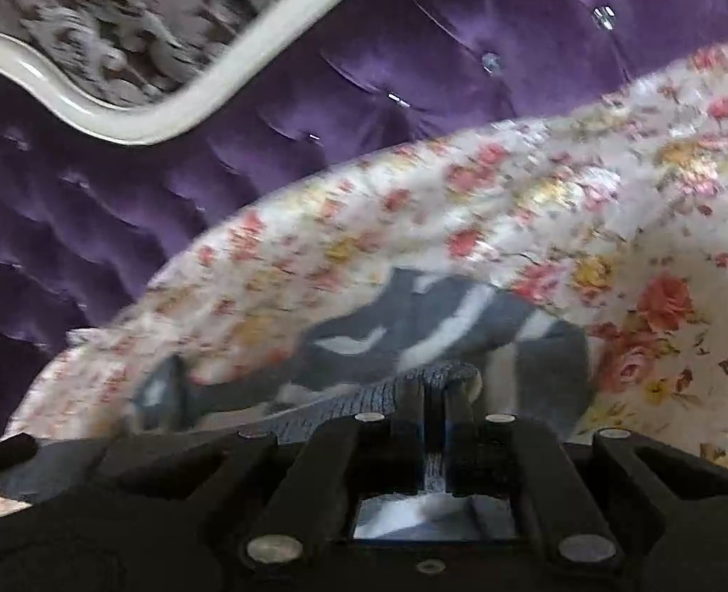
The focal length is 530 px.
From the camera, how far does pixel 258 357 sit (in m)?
0.356

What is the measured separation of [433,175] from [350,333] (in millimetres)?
161

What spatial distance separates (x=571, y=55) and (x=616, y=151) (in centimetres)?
11.3

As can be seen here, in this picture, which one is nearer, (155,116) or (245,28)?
(245,28)

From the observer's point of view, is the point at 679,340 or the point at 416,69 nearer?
the point at 679,340

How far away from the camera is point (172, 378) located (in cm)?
38.8

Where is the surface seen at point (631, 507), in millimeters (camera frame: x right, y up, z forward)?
(38, -32, 66)

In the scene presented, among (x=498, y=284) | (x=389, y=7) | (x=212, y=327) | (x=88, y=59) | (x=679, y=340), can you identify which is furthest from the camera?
(x=88, y=59)

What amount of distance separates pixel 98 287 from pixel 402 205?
530 mm

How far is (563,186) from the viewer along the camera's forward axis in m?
0.292

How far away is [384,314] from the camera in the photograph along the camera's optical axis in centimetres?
29.4

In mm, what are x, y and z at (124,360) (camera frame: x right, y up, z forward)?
(-261, -71, 532)

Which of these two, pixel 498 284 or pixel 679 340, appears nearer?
pixel 679 340

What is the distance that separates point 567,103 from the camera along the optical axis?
1.202 feet

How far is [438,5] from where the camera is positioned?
1.194ft

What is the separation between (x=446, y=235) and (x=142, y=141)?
1.484 ft

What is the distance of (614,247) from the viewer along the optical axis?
23.6cm

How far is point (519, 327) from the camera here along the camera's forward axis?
0.230 metres

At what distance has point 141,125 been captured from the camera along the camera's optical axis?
0.591m

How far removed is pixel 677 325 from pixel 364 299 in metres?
0.188

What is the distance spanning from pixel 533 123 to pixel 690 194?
0.574 ft

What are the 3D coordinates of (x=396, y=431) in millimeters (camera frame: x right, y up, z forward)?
(6, -26, 100)

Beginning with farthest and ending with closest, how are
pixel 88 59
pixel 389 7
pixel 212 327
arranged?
pixel 88 59
pixel 212 327
pixel 389 7
